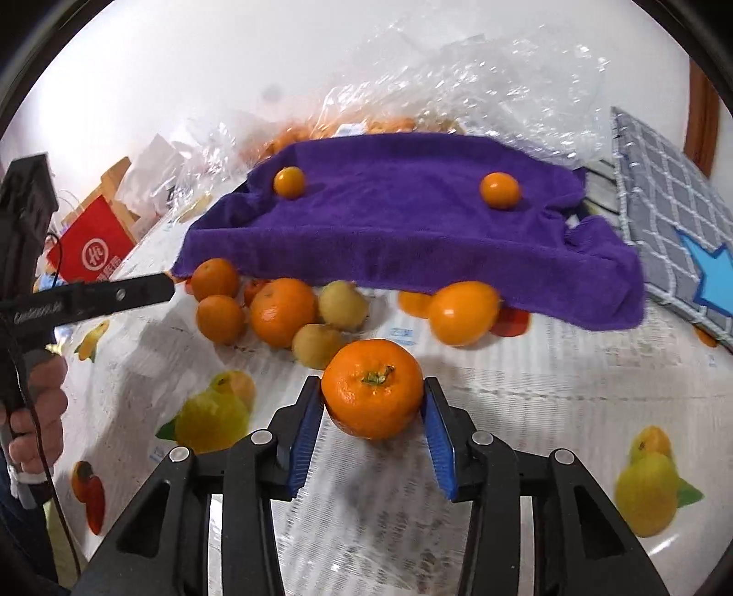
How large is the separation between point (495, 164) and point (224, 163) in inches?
14.43

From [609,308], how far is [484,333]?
8.4 cm

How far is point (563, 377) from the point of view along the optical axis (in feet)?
0.397

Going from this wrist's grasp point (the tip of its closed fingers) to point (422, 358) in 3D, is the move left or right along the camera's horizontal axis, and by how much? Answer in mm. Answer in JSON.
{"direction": "right", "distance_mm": 25}

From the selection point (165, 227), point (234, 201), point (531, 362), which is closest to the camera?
point (531, 362)

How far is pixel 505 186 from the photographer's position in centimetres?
19.3

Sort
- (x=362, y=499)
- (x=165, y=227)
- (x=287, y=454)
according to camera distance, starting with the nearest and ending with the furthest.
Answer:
(x=287, y=454) < (x=362, y=499) < (x=165, y=227)

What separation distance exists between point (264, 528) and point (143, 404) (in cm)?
17.4

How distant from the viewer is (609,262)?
0.376 ft

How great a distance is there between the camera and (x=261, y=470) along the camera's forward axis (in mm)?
65

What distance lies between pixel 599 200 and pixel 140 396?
0.465m

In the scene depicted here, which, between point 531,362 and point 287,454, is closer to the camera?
point 287,454

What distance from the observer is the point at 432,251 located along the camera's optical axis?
15.1 centimetres

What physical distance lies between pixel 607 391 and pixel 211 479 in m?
0.179

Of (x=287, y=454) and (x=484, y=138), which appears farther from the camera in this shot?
(x=484, y=138)

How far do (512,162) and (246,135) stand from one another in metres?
0.383

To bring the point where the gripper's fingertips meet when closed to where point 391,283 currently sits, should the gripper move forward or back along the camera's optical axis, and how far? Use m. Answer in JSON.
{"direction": "forward", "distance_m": 0.044}

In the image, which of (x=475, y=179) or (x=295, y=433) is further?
(x=475, y=179)

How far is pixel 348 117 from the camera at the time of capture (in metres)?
0.361

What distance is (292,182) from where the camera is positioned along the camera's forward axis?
259 millimetres

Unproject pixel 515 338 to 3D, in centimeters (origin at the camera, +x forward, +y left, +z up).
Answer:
(14.2, -7.9, -1.5)

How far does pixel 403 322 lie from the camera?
162 mm

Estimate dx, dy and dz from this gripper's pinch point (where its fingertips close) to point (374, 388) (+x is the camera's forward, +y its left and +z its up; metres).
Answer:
(-0.027, 0.000, 0.008)

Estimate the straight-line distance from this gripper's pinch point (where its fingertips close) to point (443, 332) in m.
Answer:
0.043

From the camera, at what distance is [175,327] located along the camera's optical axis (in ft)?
0.625

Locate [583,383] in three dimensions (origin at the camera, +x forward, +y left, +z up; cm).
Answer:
(11.5, -11.2, -3.8)

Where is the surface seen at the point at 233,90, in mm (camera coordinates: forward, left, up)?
(406, 298, 475)
